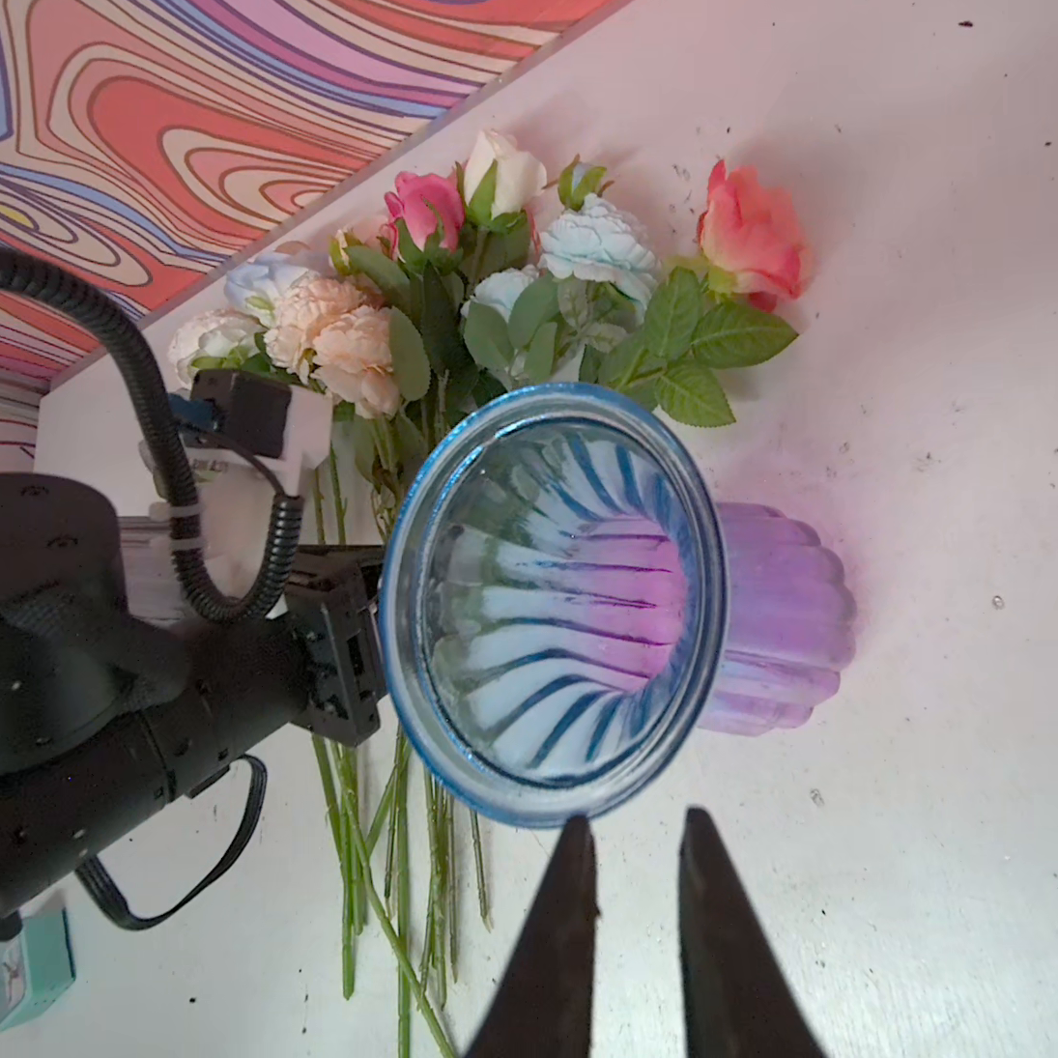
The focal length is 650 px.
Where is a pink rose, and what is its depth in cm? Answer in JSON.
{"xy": [750, 234], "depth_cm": 33.9}
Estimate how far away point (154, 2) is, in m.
0.471
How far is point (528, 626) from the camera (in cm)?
19.7
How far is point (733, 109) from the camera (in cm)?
42.6
